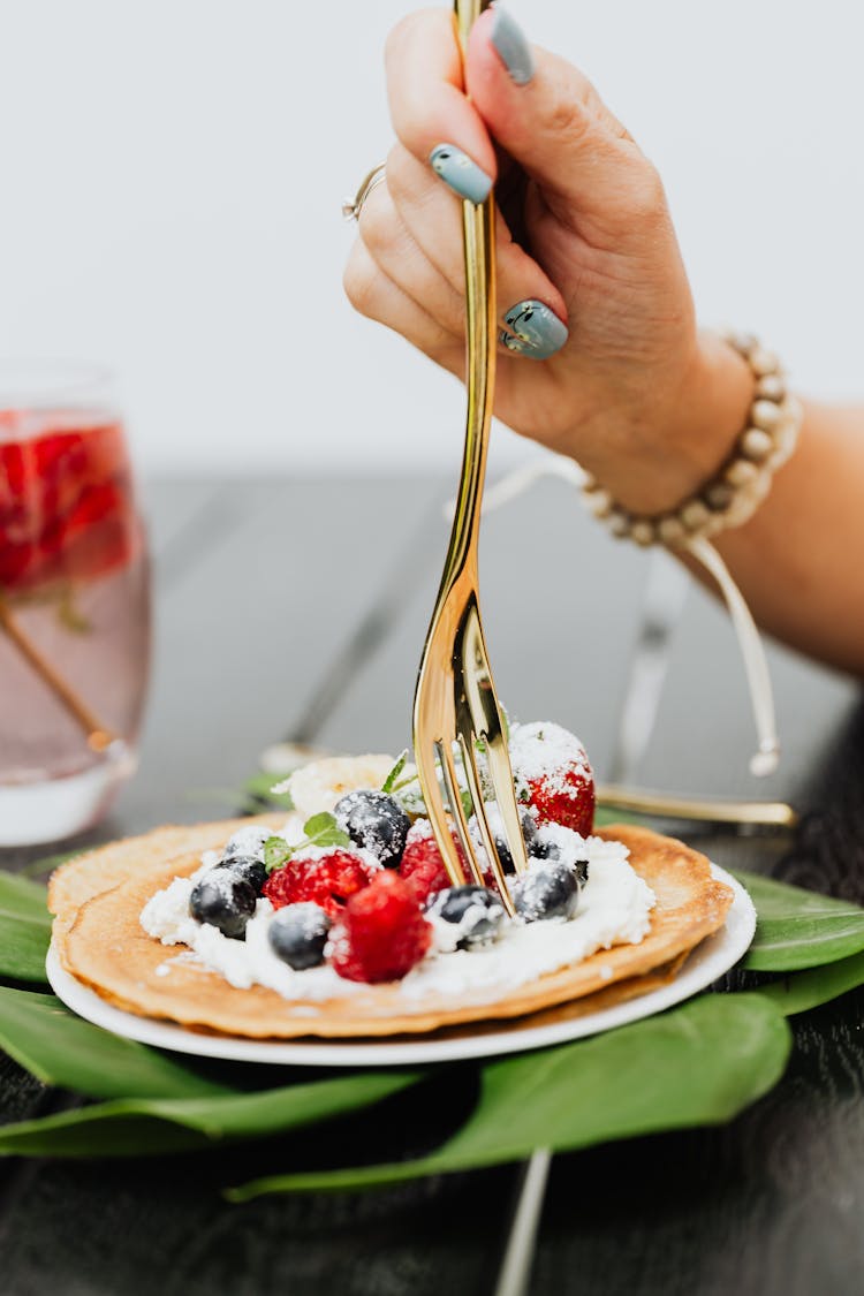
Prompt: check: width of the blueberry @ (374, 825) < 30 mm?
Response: Yes

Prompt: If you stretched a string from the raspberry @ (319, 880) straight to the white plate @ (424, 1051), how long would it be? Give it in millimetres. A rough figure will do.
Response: Approx. 64 mm

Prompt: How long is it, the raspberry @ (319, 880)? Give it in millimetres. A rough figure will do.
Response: Approx. 27 mm

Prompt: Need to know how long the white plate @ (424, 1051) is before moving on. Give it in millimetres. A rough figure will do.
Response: Approx. 143 mm

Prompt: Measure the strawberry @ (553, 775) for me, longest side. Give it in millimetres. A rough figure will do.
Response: Approx. 31 mm

